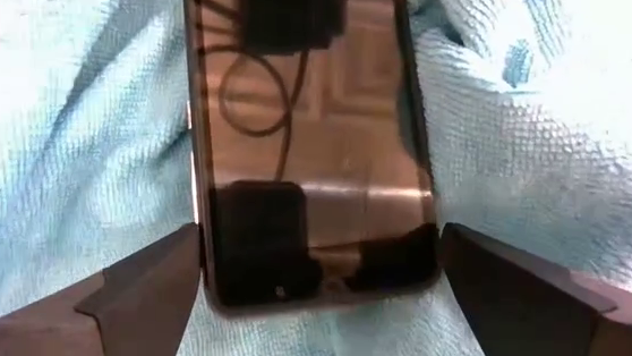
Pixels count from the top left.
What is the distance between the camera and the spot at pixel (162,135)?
11.5 centimeters
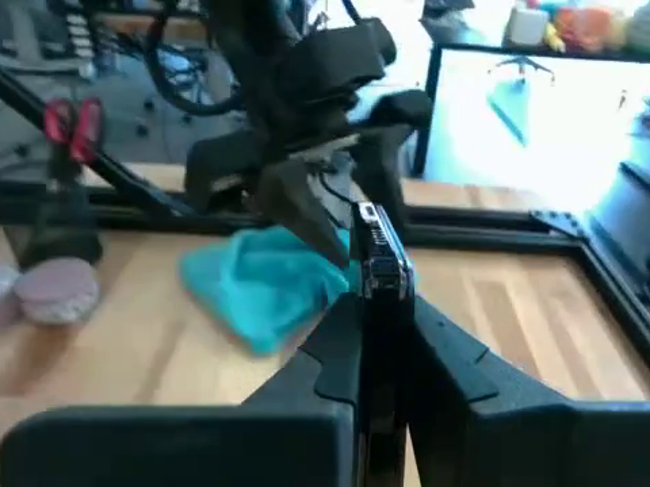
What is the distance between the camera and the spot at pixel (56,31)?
217.8 centimeters
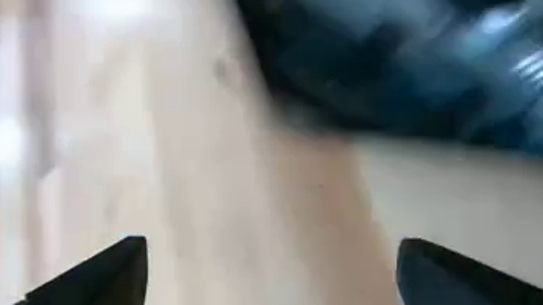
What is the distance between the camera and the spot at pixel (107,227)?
26.5 centimeters
